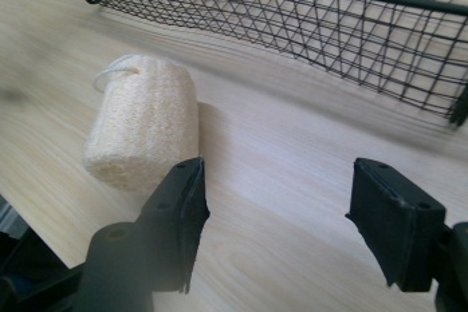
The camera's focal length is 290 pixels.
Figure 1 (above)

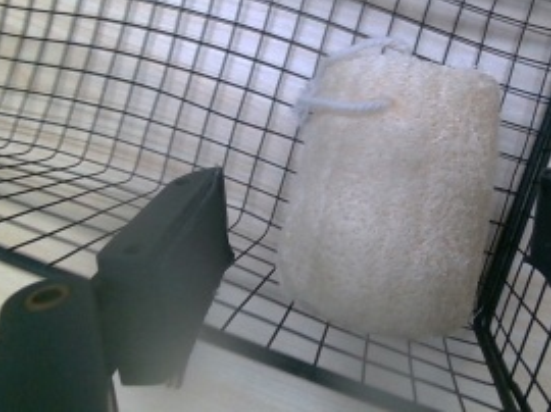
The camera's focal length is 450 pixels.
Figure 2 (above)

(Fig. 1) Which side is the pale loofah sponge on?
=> left
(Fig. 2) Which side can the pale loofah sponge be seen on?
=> right
